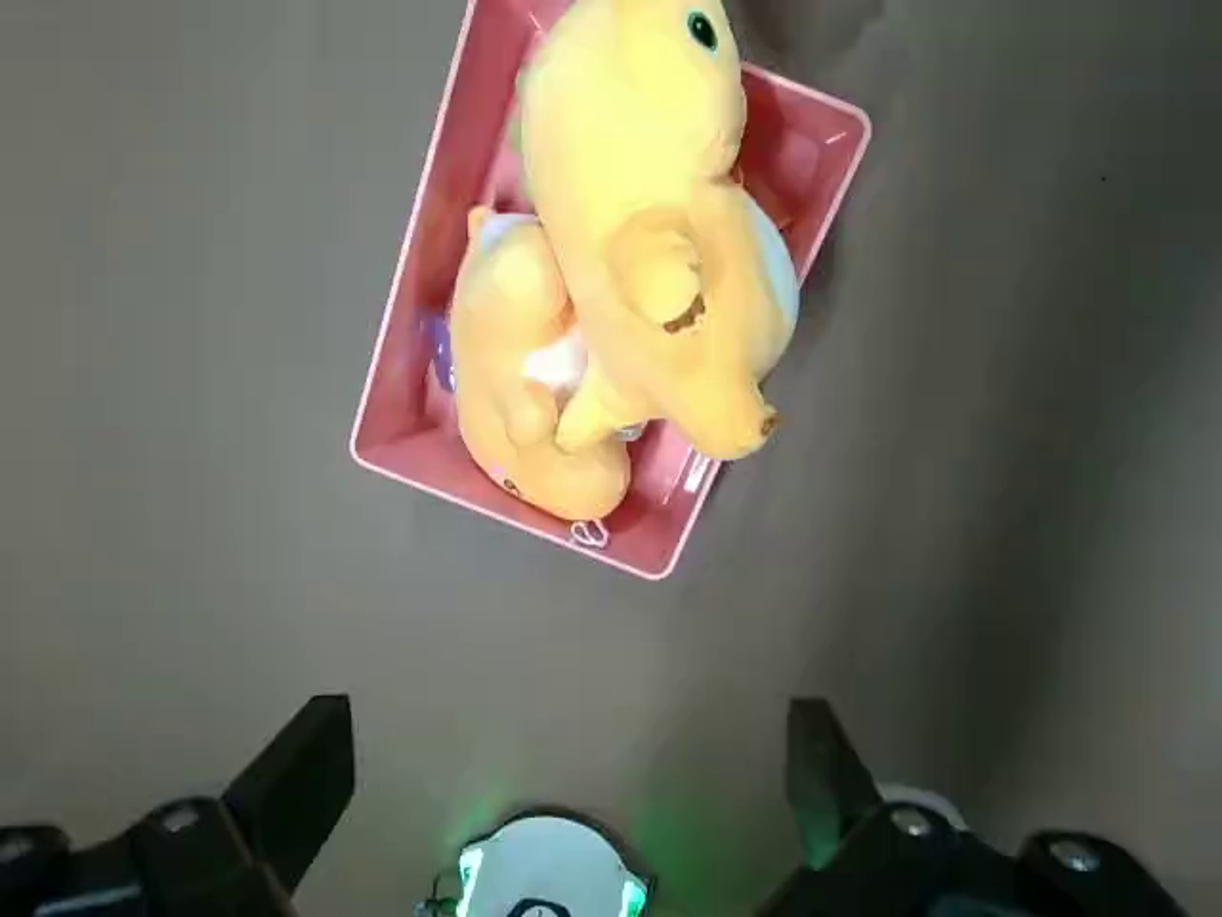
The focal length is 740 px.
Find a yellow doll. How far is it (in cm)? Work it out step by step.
Location: (520, 352)
Edge pixels: (468, 243), (572, 519)
Size in pixels = √((572 - 468)² + (519 - 243)²) = 295 px
Real size ≈ 19.4 cm
Distance from the camera = focal length · real size / size in pixels = 740 · 19.4 / 295 = 48.7 cm
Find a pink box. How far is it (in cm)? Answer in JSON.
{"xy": [804, 144], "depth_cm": 49.5}
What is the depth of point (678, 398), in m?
0.389
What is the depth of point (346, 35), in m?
0.517
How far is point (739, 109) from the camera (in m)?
0.370
